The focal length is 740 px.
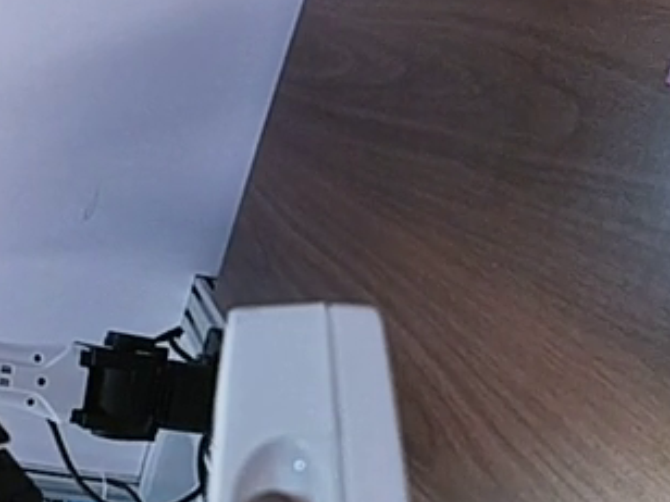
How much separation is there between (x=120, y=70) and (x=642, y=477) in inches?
24.77

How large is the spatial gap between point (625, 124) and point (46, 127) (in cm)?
58.4

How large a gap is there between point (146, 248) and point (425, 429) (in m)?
0.474

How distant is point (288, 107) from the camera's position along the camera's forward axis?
0.691 meters

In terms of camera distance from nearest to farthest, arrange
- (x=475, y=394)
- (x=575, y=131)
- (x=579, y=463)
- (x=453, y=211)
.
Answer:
(x=579, y=463) → (x=575, y=131) → (x=475, y=394) → (x=453, y=211)

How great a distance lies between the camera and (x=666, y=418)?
0.864 feet

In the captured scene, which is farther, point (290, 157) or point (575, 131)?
point (290, 157)

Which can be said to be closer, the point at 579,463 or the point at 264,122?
the point at 579,463

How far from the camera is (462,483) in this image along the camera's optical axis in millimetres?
363

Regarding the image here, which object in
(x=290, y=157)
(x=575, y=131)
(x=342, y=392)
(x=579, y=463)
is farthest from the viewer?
(x=290, y=157)

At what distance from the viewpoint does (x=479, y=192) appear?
0.402m

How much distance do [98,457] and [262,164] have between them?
1.361 feet

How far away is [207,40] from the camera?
74.1 cm

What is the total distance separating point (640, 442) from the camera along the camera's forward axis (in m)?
0.271

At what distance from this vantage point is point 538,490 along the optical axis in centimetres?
31.5

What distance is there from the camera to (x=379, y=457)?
0.251ft

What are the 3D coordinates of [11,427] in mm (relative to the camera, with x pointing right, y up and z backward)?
(-375, -205, -787)

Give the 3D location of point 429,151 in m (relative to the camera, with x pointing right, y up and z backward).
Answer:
(0.059, 0.062, -0.457)

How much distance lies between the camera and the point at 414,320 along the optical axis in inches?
17.08

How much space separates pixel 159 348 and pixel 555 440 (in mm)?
374

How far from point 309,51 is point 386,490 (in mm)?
630

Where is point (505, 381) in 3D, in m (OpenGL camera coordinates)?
(0.084, -0.063, -0.353)

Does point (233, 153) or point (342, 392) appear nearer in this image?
point (342, 392)
